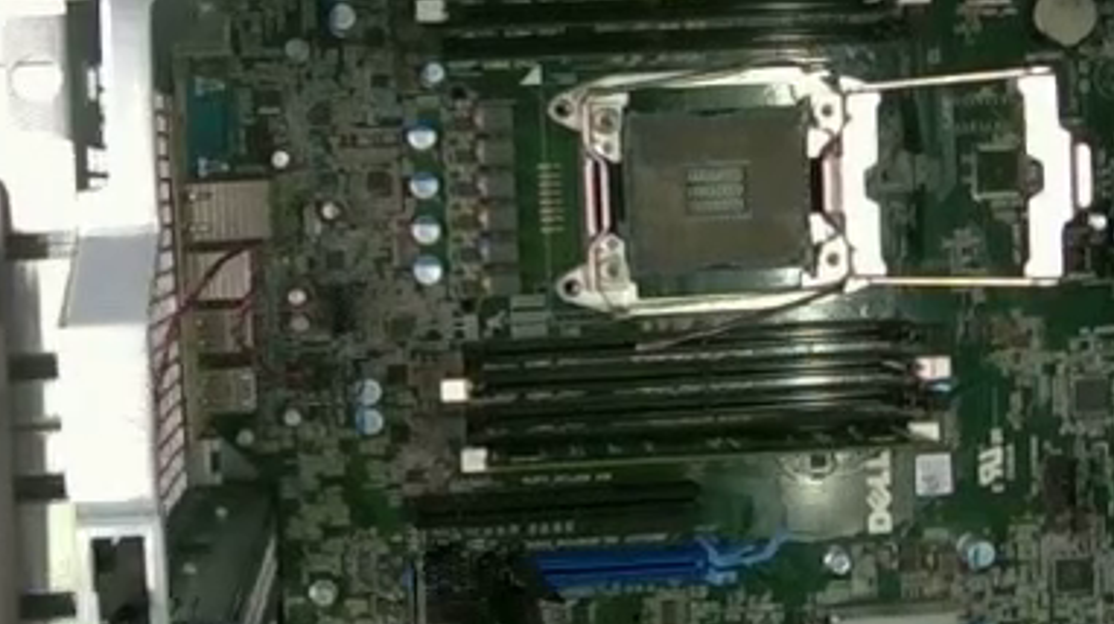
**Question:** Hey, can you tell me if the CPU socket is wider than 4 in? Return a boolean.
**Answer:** false

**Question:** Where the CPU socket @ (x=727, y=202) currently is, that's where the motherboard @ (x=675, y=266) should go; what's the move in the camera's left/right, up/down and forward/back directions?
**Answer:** 0.7 in to the right, 0.8 in up, 0.0 in back

